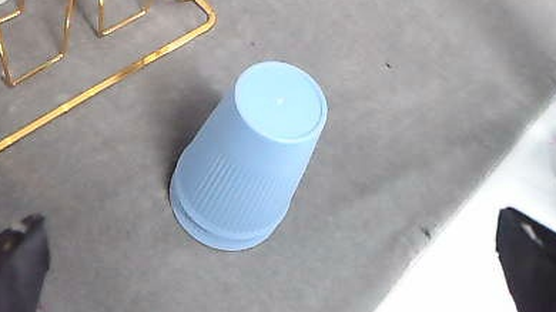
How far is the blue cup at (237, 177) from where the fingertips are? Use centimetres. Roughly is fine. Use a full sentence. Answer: Right now, the blue cup at (237, 177) is 26cm from the gripper tips.
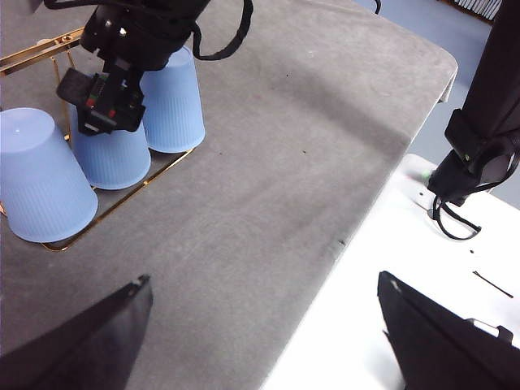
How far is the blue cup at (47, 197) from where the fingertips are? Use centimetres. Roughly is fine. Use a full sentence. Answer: Right now, the blue cup at (47, 197) is 28cm from the gripper tips.
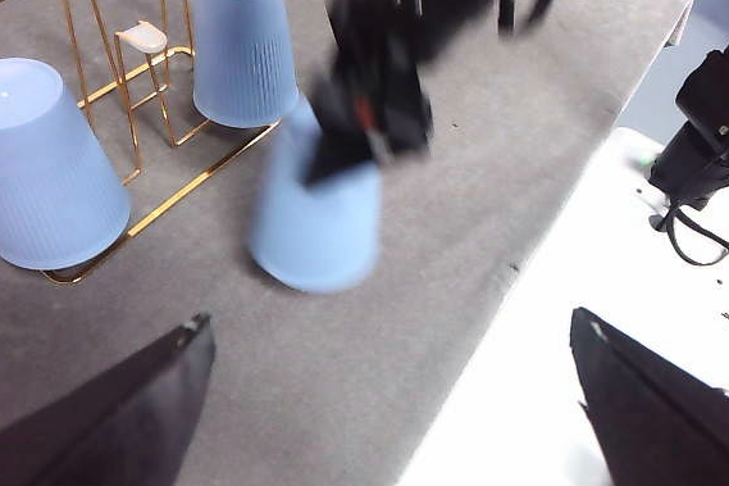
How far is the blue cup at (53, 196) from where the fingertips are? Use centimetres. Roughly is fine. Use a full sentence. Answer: Right now, the blue cup at (53, 196) is 28cm from the gripper tips.
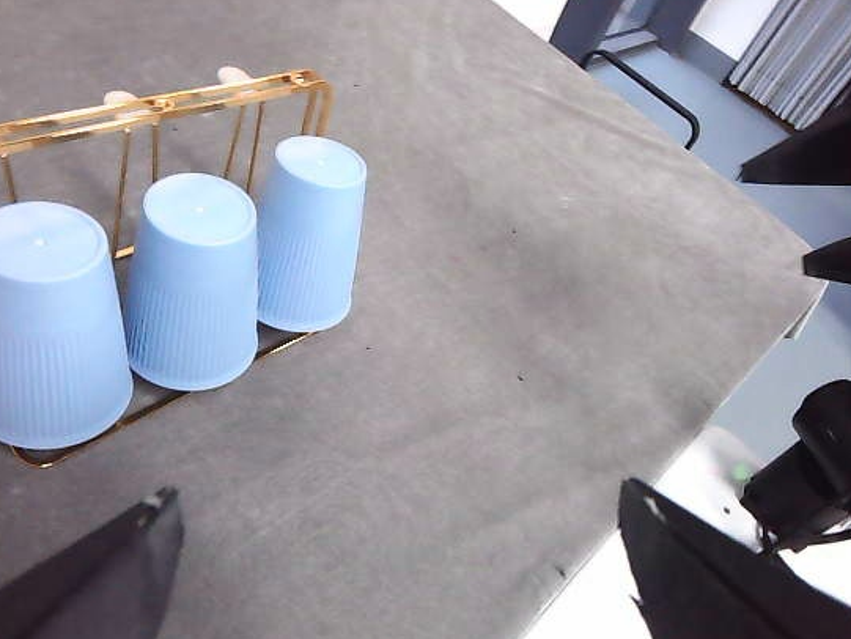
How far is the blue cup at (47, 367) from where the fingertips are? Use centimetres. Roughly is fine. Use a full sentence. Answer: Right now, the blue cup at (47, 367) is 28cm from the gripper tips.
